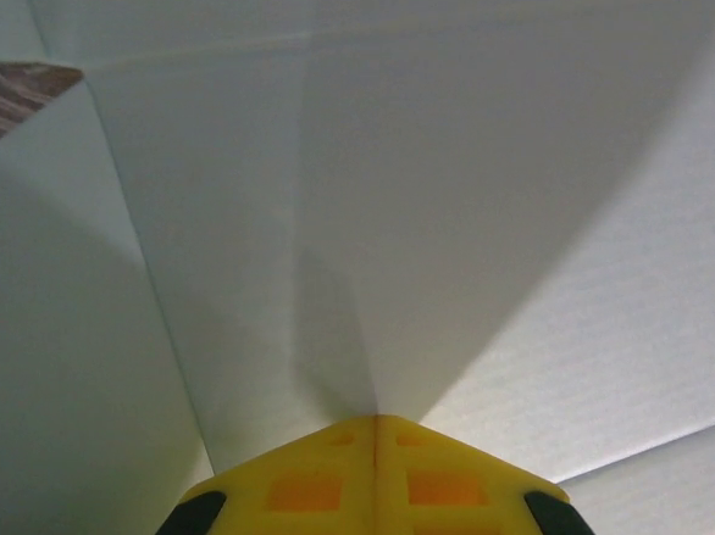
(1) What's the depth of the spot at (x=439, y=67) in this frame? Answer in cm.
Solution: 8.0 cm
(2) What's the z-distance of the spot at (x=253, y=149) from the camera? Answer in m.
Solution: 0.076 m
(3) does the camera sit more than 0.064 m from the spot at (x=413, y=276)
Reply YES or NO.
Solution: YES
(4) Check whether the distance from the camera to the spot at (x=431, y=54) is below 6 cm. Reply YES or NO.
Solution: NO
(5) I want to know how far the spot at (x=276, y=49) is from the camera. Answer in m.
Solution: 0.073 m
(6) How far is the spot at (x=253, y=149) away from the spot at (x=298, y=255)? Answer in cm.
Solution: 1.9 cm
